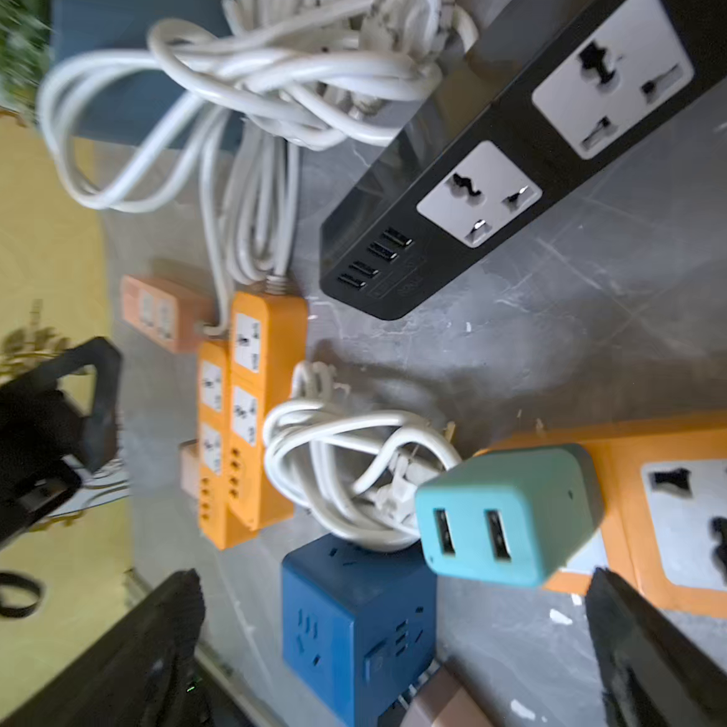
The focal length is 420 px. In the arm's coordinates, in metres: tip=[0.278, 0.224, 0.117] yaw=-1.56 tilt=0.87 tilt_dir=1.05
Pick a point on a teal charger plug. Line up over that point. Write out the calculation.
Teal charger plug: pixel (507, 513)
Where the gripper would land: (470, 542)
Gap right in the image ≈ 0.011 m
Gap up in the image ≈ 0.012 m
Image right, in the arm's axes = (cos(yaw), sin(yaw)) = (cos(-1.56), sin(-1.56)) = (0.011, -1.000)
Image up, in the arm's axes = (-sin(yaw), cos(yaw)) = (1.000, 0.011)
Move = gap right × image right + gap up × image up = 0.011 × (0.011, -1.000) + 0.012 × (1.000, 0.011) = (0.012, -0.011) m
Target = tip + move = (0.278, 0.224) + (0.012, -0.011) = (0.290, 0.213) m
Distance to move = √(0.012² + (-0.011)²) = 0.016 m
Lined up already (within 0.02 m)? 0.016 < 0.02, so yes
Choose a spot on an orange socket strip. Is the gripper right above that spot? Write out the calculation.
Orange socket strip: pixel (267, 318)
Where the gripper would land: (470, 542)
Gap right in the image ≈ -0.185 m
Gap up in the image ≈ 0.061 m
Image right, in the arm's axes = (cos(yaw), sin(yaw)) = (cos(-1.56), sin(-1.56)) = (0.011, -1.000)
Image up, in the arm's axes = (-sin(yaw), cos(yaw)) = (1.000, 0.011)
Move = gap right × image right + gap up × image up = -0.185 × (0.011, -1.000) + 0.061 × (1.000, 0.011) = (0.059, 0.186) m
Target = tip + move = (0.278, 0.224) + (0.059, 0.186) = (0.337, 0.410) m
Distance to move = √(0.059² + 0.186²) = 0.195 m
Lined up (within 0.02 m)? 0.195 ≥ 0.02, so no
